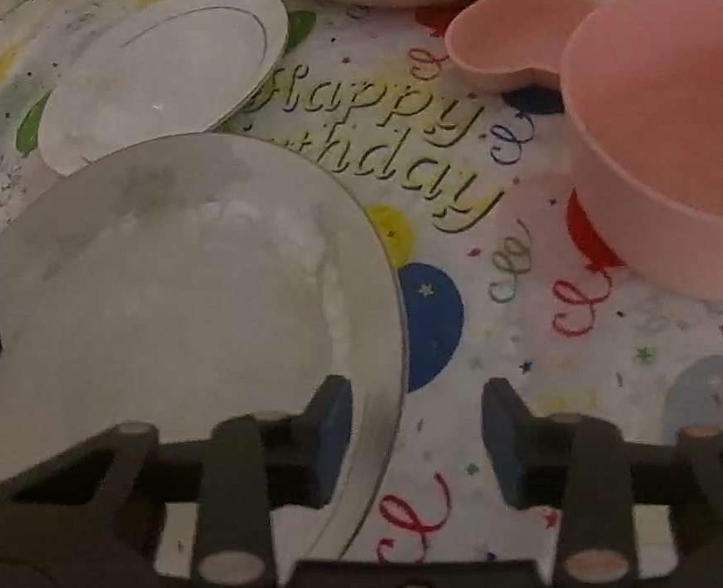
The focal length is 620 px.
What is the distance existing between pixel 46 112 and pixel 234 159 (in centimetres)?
18.8

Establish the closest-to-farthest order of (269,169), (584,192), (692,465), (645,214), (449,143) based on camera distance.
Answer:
1. (692,465)
2. (645,214)
3. (584,192)
4. (269,169)
5. (449,143)

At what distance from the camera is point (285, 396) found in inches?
7.10

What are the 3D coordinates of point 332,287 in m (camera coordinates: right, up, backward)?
(-0.009, 0.002, -0.185)

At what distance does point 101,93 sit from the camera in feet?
1.093

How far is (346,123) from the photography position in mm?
267

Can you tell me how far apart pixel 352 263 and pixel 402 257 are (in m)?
0.049

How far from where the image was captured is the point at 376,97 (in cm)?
27.0

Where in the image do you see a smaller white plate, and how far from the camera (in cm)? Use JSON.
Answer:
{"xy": [165, 70], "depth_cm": 32.7}

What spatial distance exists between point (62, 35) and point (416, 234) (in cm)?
33.2

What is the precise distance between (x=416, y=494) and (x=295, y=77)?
0.676 ft

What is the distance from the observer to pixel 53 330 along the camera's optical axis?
21.8 cm

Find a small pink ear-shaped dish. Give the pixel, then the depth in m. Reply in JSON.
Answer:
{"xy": [515, 37], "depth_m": 0.247}

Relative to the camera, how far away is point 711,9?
184 millimetres

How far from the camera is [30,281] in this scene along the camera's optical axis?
22.5cm

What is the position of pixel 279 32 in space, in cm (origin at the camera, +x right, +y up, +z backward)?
(-4.5, 13.5, -30.1)

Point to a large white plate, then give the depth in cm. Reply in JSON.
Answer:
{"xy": [165, 278], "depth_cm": 21.6}

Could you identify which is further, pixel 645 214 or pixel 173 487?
pixel 645 214

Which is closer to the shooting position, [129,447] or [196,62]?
[129,447]

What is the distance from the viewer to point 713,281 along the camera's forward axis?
6.47 inches
